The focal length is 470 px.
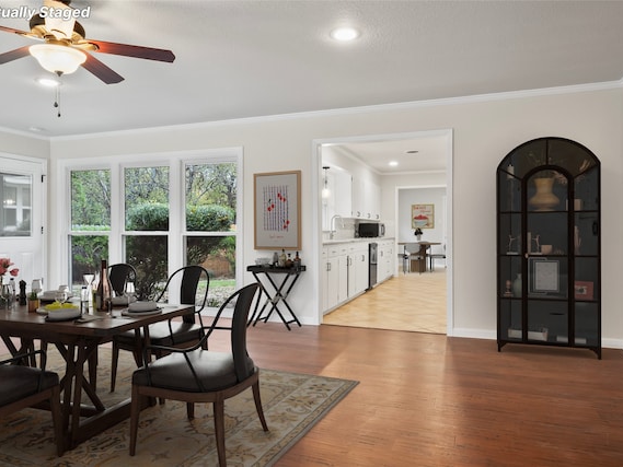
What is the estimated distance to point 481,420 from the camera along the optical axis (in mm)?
2858

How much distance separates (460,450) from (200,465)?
1.36m

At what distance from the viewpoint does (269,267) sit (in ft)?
18.3

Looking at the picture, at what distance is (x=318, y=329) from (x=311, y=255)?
891mm

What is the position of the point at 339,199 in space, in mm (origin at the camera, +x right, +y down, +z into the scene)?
(506, -602, 8264)

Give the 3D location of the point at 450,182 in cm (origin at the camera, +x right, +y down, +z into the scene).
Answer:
(150, -55, 502)

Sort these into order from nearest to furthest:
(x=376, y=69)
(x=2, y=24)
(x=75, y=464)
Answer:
(x=75, y=464) < (x=2, y=24) < (x=376, y=69)

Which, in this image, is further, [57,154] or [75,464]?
[57,154]

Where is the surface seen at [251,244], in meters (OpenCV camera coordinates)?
(-0.77, 0.14, 5.99)

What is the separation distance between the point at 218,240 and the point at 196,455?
4.02 meters

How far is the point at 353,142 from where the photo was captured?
5475mm

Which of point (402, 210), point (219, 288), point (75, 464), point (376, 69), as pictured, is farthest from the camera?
point (402, 210)

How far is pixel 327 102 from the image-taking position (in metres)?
5.16

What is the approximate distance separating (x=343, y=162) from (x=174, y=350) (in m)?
6.38

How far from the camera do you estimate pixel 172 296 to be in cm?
628

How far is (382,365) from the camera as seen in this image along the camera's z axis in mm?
4017

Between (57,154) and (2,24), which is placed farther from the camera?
(57,154)

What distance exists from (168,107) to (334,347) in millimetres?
3268

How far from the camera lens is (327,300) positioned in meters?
6.28

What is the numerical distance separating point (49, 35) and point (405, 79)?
2.94m

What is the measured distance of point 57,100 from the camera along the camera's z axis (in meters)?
4.97

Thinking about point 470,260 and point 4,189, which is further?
point 4,189

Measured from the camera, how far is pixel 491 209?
488cm
